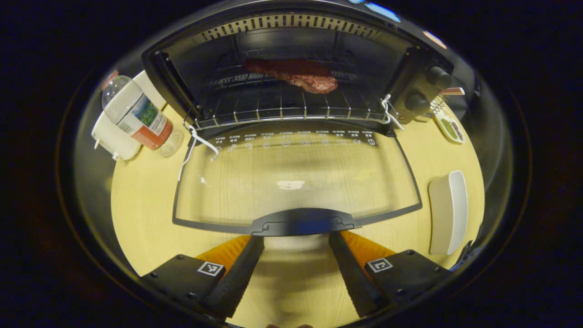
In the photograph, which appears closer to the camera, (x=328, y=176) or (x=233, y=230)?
(x=233, y=230)

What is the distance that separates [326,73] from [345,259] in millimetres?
210

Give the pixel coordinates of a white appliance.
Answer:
[114, 139]

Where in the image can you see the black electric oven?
(423, 73)

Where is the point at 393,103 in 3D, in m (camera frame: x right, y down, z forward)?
(0.127, -0.091, 0.133)

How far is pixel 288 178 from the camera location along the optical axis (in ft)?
0.537

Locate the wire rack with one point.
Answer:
(282, 107)

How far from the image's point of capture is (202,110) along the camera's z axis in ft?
0.504

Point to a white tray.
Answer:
(448, 212)

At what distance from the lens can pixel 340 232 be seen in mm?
125

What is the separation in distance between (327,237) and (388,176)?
11.5 centimetres

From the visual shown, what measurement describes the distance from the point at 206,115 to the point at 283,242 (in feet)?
0.654

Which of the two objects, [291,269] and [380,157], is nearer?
[291,269]

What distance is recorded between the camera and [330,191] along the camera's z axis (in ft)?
0.512

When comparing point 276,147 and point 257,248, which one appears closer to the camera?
point 257,248

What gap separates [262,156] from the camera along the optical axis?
0.176 m

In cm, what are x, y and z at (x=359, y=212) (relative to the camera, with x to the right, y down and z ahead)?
(7.5, 5.7, 14.4)

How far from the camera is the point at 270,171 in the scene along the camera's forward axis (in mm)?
168

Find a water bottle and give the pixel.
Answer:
(136, 114)

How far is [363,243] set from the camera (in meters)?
0.095

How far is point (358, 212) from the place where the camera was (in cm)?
14.4

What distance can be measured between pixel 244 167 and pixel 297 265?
0.476ft
